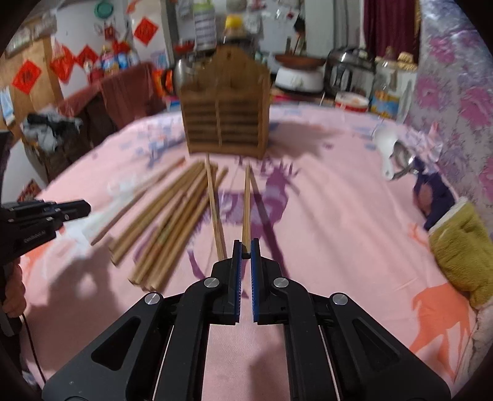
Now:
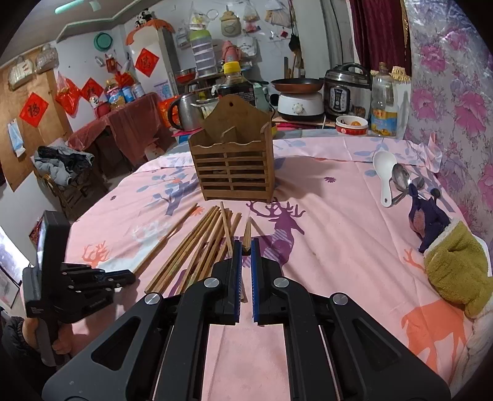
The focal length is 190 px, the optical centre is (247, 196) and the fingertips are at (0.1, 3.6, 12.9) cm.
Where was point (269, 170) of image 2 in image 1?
[263, 124]
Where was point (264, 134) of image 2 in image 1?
[262, 85]
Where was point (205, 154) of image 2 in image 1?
[195, 103]
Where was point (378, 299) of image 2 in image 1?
[386, 273]
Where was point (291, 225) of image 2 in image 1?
[284, 184]
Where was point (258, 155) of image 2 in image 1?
[253, 106]
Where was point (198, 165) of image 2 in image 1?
[186, 116]
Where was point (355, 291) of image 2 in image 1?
[360, 260]
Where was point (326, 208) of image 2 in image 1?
[324, 170]
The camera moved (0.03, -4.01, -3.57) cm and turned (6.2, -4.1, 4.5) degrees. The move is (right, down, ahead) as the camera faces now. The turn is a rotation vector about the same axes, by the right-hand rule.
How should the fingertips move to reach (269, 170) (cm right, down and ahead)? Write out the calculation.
Match in image 1: (263, 124)
Lens distortion: too large to triangulate
Depth ≈ 32.8 cm
Right of the camera ≈ 3.9 cm
Down from the camera ≈ -4.6 cm
Offset = (right, down, depth) - fingertips = (3.9, -4.6, 32.8) - (0.1, 3.6, 12.9) = (3.8, -8.2, 19.9) cm
Would the fingertips close on that exact spot? no
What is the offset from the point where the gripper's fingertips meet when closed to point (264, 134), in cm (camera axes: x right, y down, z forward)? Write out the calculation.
Match in image 1: (262, 85)
Lens distortion: too large to triangulate
Depth ≈ 28.8 cm
Right of the camera ≈ 2.7 cm
Down from the camera ≈ -9.9 cm
Offset = (right, down, depth) - fingertips = (2.7, -9.9, 28.8) - (0.1, 3.6, 12.9) = (2.6, -13.5, 15.9) cm
Would the fingertips close on that exact spot? no
